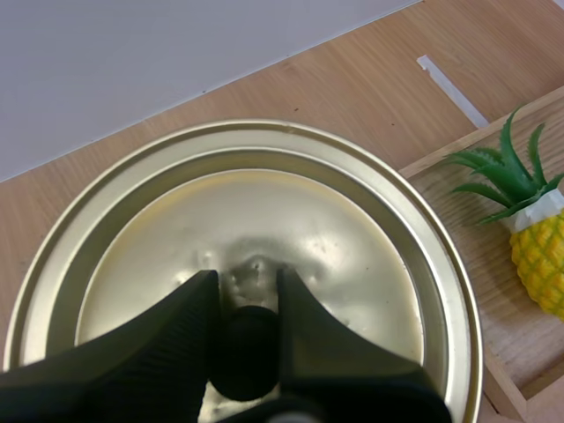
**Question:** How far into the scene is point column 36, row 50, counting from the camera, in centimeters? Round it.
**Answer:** 29 centimeters

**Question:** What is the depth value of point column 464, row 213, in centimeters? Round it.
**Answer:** 25 centimeters

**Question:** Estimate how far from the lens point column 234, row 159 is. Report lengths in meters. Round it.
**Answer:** 0.15 meters

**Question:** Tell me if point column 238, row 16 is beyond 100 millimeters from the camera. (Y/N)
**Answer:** Y

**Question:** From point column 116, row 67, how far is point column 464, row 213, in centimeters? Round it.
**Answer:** 31 centimeters

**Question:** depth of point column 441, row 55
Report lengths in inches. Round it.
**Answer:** 12 inches

